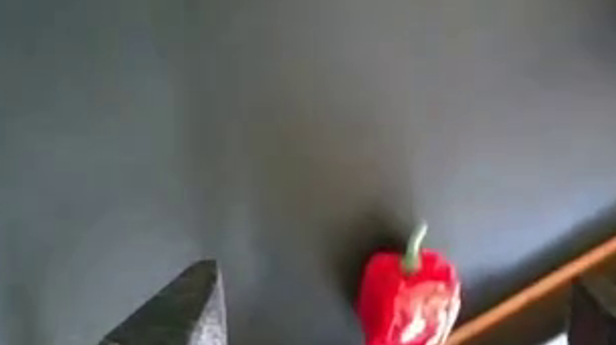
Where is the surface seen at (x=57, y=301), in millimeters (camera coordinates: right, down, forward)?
(-67, 35, 182)

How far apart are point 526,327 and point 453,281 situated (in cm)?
4.3

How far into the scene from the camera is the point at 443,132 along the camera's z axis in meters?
0.186

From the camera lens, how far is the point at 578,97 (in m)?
0.191

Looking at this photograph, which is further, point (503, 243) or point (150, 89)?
point (503, 243)

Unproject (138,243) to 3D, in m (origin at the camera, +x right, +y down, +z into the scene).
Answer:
(-0.045, 0.019, 0.180)

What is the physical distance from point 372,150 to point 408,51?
0.095ft

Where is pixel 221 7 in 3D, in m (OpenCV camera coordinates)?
(-0.020, -0.039, 0.160)

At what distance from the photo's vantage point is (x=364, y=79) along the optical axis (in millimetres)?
175

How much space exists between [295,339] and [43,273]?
75mm

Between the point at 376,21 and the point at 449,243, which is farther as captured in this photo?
the point at 449,243

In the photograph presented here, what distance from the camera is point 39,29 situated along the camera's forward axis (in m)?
0.155

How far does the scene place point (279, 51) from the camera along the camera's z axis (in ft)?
0.549

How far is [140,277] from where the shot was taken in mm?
184

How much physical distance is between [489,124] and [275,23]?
0.069 metres

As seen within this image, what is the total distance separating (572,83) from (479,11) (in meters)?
0.040

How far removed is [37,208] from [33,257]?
14 millimetres

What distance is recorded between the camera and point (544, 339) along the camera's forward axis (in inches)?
8.44

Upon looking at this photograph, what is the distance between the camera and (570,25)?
181 millimetres

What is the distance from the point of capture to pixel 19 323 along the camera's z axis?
182 mm

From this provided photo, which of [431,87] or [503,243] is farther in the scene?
[503,243]
